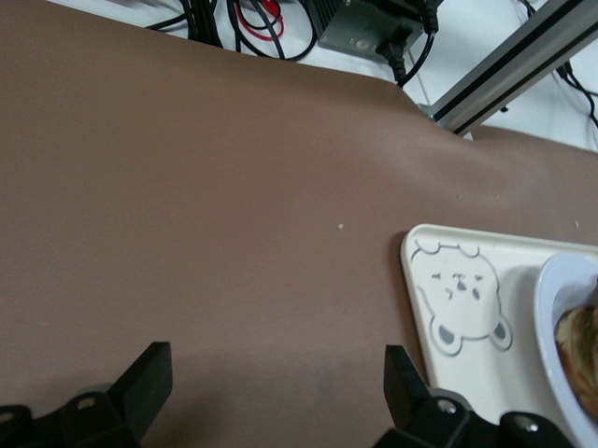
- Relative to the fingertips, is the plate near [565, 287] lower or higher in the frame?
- Higher
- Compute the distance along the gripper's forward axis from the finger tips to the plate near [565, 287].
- Approx. 7.7in
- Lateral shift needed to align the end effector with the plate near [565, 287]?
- Right by 10.8in
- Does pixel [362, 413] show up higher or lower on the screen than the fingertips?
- Lower
